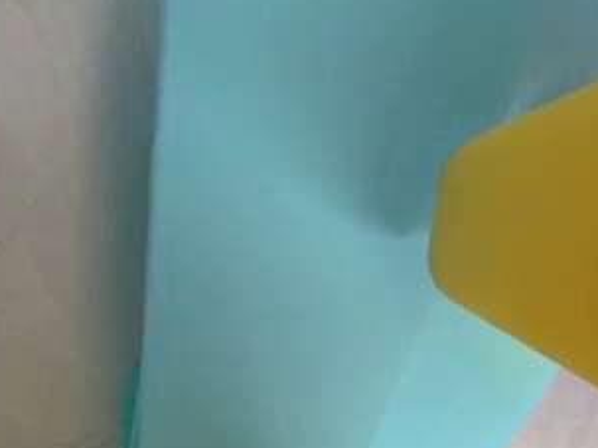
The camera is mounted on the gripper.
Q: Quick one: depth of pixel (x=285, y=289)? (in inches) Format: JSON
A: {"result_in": 3.7}
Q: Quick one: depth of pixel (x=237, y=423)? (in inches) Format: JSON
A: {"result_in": 3.6}
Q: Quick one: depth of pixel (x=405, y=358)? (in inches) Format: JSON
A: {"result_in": 4.4}
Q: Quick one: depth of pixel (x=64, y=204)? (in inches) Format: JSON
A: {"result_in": 3.0}
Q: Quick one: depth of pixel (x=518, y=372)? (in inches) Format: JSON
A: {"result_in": 5.3}
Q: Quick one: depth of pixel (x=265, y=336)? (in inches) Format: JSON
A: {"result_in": 3.7}
